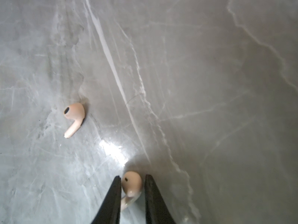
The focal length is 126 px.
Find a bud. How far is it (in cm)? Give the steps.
Location: (131, 185)
Edges: (131, 203), (132, 171)
Apparent size = sqrt((132 - 131)**2 + (203 - 171)**2) = 32 px
Actual size ~ 2.4 cm
Depth = focal length * actual size / apparent size = 126 * 2.4 / 32 = 9.4 cm
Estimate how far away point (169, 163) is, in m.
0.094
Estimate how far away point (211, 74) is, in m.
0.086
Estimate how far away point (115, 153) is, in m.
0.105
